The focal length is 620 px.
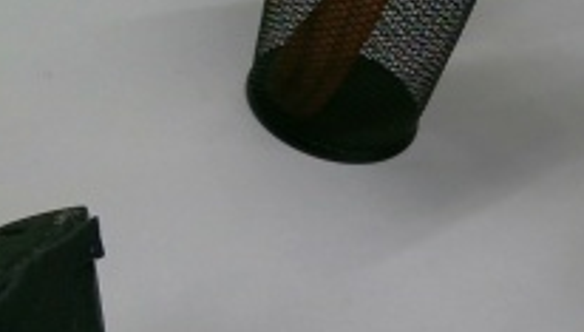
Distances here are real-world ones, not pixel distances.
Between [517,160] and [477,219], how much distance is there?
2.20 inches

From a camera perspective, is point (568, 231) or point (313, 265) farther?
point (568, 231)

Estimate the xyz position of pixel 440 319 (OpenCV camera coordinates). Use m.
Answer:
(0.055, 0.056, 0.218)

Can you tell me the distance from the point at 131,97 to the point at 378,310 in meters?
0.138

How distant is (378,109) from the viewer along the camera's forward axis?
257mm

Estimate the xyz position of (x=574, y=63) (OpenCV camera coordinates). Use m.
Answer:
(0.182, -0.066, 0.388)

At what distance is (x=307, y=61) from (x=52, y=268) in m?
0.180

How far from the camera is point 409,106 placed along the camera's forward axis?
263 mm

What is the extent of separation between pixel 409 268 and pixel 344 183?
48 millimetres

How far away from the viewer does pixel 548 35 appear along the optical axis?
0.408 metres

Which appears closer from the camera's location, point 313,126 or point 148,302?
point 148,302

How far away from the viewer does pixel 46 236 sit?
82 millimetres

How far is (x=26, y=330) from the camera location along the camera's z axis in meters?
0.074

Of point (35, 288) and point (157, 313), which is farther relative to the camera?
point (157, 313)

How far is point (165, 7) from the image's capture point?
329 mm

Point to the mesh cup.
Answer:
(361, 46)

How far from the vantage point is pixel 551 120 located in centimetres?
33.2

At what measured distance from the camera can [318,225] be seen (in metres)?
0.240
